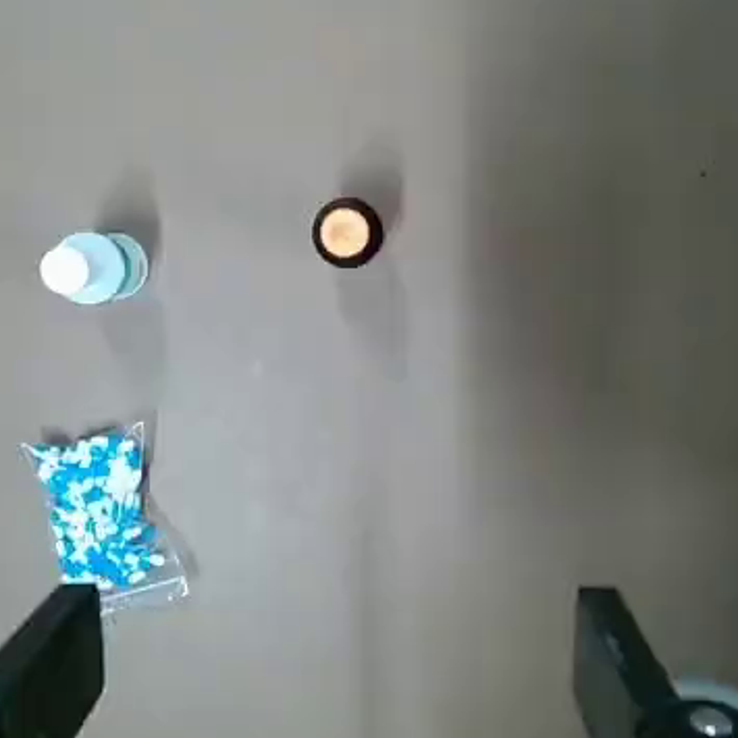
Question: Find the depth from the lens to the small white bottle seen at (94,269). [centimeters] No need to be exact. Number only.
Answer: 50

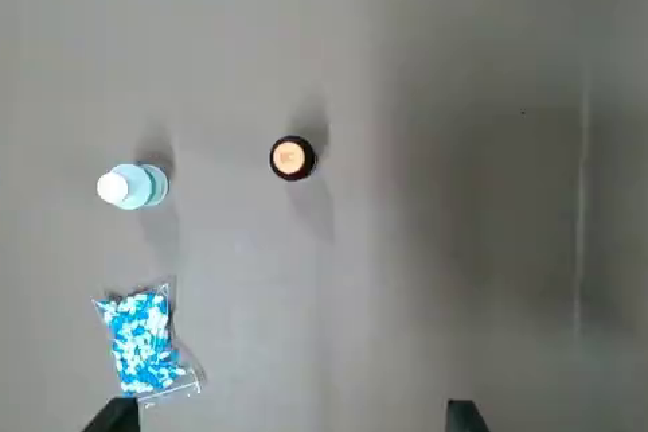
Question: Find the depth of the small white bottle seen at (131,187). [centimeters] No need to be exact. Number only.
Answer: 51

